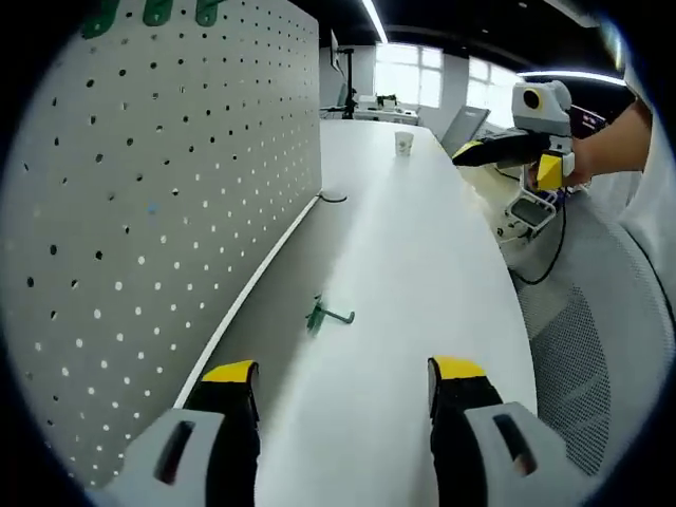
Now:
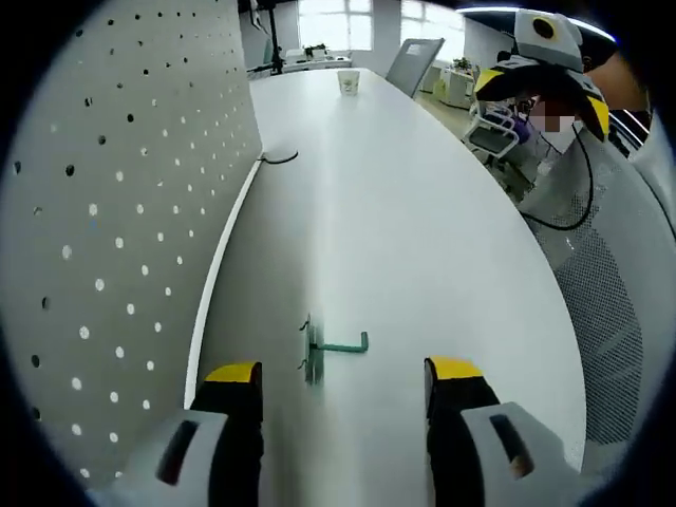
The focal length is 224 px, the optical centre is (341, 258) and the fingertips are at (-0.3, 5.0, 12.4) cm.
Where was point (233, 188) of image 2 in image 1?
[287, 214]
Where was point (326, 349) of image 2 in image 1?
[326, 313]
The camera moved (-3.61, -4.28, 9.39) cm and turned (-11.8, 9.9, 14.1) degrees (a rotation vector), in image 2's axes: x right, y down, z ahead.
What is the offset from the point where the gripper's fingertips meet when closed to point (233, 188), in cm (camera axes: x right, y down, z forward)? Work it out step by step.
Match in image 1: (287, 214)
Lens distortion: too large to triangulate
Depth by eye ≈ 22.2 cm
Right of the camera ≈ -12.1 cm
Down from the camera ≈ -7.8 cm
Offset = (right, down, depth) - fingertips = (-12.1, -7.8, 22.2) - (-0.3, 5.0, 12.4) = (-11.8, -12.8, 9.8) cm
If I closed now, would that point be between the fingertips? no
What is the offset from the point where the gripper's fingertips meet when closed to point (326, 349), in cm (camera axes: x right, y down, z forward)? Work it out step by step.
Match in image 1: (326, 313)
Lens distortion: small
Without the rotation = (326, 313) rotated by (11.8, -9.9, -14.1) degrees = (296, 274)
Shift in y = 274 - 349 = -75 px
Pixels from centre = 274 - 258 = 16 px
Depth = (focal length · move down - pixels from centre · move ahead) / shift = (224 · (-4.28) - 16 · 9.39) / (-75) = (-958.72 - 150.24) / (-75) = -1108.96 / (-75) = 14.8 cm
Right of the camera ≈ -1.0 cm
Down from the camera ≈ 6.4 cm
Offset = (right, down, depth) - fingertips = (-1.0, 6.4, 14.8) - (-0.3, 5.0, 12.4) = (-0.7, 1.4, 2.4) cm
If I closed now, would that point be between the fingertips? no
